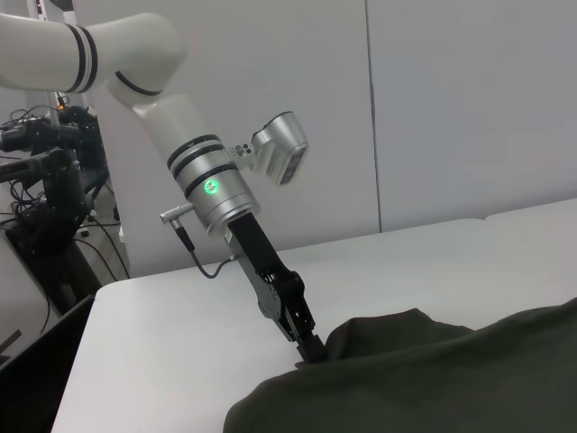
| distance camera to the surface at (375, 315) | 601 mm |
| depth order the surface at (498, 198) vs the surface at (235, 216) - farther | The surface at (498, 198) |
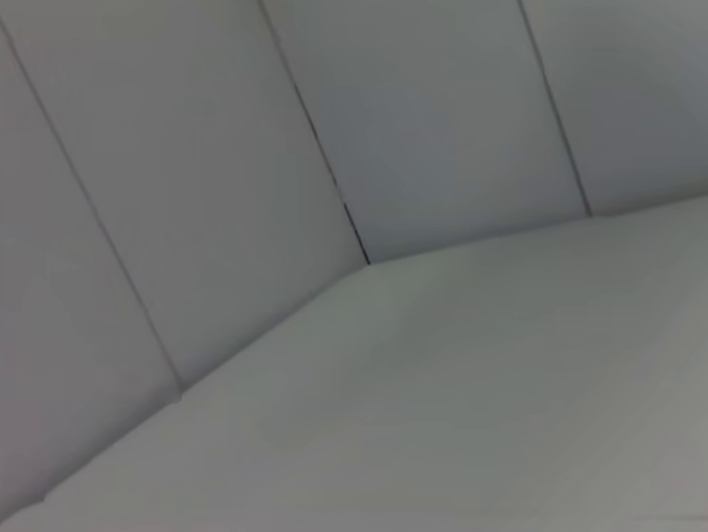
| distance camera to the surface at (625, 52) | 926 mm |
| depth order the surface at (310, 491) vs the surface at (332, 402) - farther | The surface at (332, 402) |
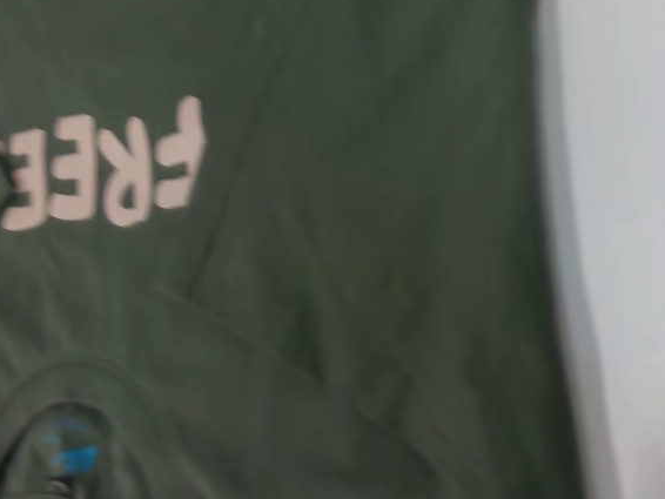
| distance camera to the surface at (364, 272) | 269 mm |
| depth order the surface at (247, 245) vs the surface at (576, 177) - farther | The surface at (247, 245) |
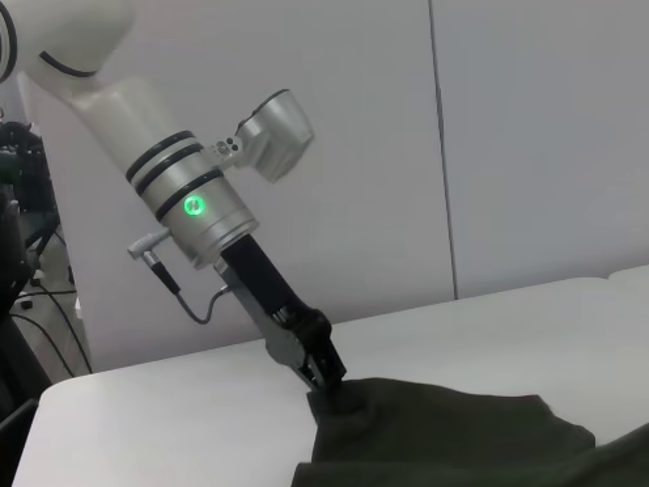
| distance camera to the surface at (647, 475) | 486 mm |
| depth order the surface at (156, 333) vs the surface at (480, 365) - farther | The surface at (156, 333) |
